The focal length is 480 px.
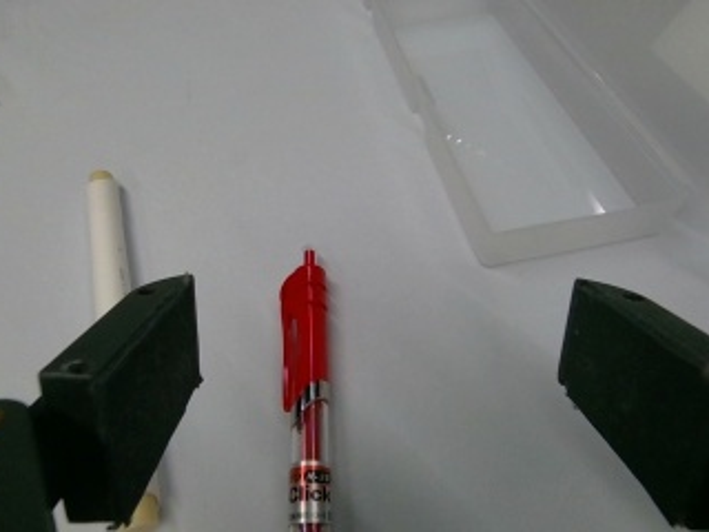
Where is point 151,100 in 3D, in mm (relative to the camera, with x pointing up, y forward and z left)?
(86, 245, 106)

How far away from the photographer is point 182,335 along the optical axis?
0.285 feet

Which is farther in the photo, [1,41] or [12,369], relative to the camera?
[1,41]

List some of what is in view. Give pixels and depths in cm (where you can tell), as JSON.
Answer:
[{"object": "open clear plastic case", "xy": [528, 134]}, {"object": "red pen", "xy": [306, 375], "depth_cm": 14.3}, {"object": "white stick", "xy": [107, 251], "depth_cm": 17.5}]

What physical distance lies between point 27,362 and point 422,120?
18.6 cm

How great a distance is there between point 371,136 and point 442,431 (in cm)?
13.3

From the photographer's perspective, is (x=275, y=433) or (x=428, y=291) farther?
(x=428, y=291)

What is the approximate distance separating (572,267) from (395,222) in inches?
2.57

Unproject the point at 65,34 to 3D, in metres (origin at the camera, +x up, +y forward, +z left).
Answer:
(0.147, 0.294, 0.183)

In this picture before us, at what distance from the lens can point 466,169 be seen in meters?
0.20

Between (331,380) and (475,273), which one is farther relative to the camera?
(475,273)

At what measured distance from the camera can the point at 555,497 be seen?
0.13 metres

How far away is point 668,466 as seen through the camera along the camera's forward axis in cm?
7.3

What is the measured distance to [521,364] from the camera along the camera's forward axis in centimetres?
15.3

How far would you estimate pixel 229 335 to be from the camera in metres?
0.16

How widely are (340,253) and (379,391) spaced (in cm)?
5.5

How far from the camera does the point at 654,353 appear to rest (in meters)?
0.08

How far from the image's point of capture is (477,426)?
0.14m
